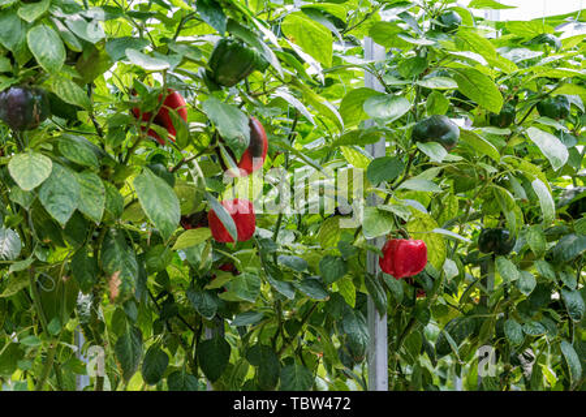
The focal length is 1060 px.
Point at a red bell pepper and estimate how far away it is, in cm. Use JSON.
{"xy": [404, 257], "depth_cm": 192.2}
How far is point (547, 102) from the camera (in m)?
2.19
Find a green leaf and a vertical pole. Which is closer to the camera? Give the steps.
Green leaf: pixel (158, 202), depth ≈ 157.6 cm
Vertical pole: pixel (373, 259), depth ≈ 210.7 cm
Comparison: 157.6 < 210.7
Answer: green leaf
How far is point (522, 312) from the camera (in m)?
2.41
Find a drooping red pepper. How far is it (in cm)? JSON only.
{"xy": [164, 115], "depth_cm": 172.4}
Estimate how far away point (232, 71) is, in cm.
159.1
